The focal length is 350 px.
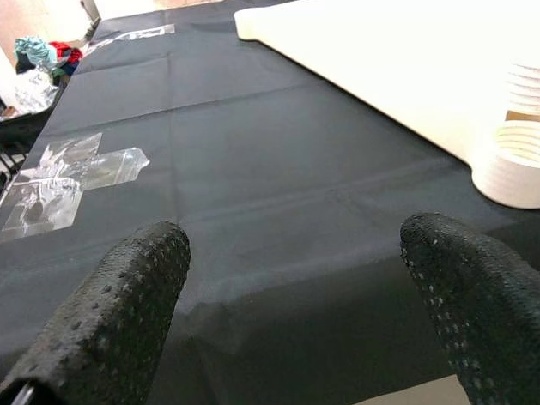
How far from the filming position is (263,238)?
0.230m

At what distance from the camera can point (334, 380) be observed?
21.8 centimetres

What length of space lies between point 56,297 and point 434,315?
21.5cm

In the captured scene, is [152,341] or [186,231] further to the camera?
[186,231]

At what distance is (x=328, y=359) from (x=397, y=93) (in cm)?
23.0

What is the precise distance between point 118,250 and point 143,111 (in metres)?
0.366

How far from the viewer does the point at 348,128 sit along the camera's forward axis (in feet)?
1.065

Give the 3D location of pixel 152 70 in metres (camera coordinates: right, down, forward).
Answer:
(-0.169, -0.190, 0.505)

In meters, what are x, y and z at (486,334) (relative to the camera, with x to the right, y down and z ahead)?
(0.041, 0.025, 0.066)

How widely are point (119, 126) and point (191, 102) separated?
0.083m

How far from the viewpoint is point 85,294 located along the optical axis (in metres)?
0.061

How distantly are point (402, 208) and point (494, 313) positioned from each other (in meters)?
0.181

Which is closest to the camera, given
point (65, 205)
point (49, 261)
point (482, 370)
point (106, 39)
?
point (482, 370)

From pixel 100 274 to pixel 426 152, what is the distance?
274 mm

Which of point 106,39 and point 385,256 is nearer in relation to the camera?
point 385,256

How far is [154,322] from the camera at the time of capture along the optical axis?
74 mm

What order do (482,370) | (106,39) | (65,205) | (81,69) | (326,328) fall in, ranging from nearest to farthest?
1. (482,370)
2. (326,328)
3. (65,205)
4. (81,69)
5. (106,39)

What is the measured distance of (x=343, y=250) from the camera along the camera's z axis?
216 mm

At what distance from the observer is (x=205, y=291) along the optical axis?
0.204 m

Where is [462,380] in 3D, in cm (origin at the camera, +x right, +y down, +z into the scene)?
(4.1, 3.8, 7.5)

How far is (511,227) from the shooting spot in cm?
21.4

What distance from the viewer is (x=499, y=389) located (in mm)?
64

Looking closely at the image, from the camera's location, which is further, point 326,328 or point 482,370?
point 326,328
